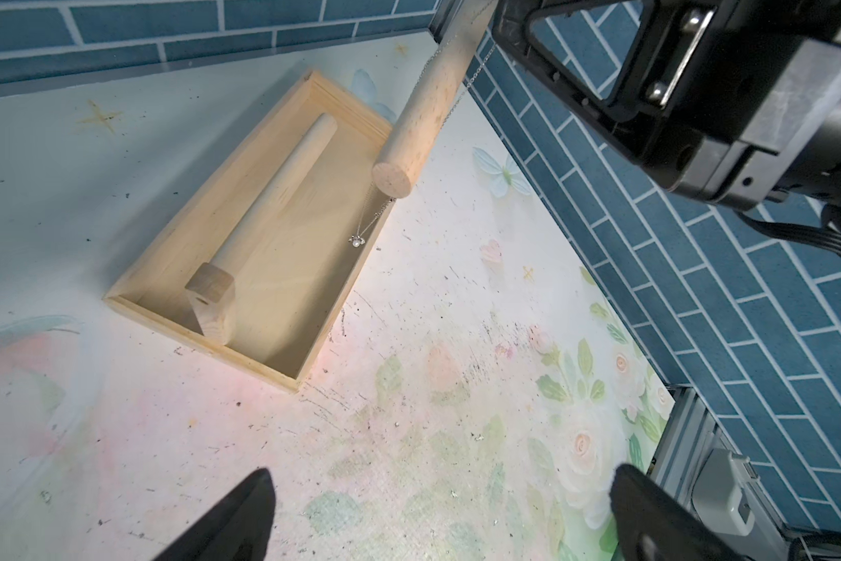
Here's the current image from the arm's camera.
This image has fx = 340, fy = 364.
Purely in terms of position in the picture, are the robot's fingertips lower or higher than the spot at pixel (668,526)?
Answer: In the picture, the robot's fingertips appear higher than the spot at pixel (668,526).
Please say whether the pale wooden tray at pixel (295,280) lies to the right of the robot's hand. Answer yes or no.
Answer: no
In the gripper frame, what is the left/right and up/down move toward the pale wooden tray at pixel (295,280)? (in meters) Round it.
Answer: The sideways and vertical offset from the gripper's axis to the pale wooden tray at pixel (295,280) is 0.15 meters to the left and 0.07 meters down.
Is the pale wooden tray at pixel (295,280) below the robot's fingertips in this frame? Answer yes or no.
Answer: No.
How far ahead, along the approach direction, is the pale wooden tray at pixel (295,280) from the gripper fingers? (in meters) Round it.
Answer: The pale wooden tray at pixel (295,280) is 0.24 meters ahead.
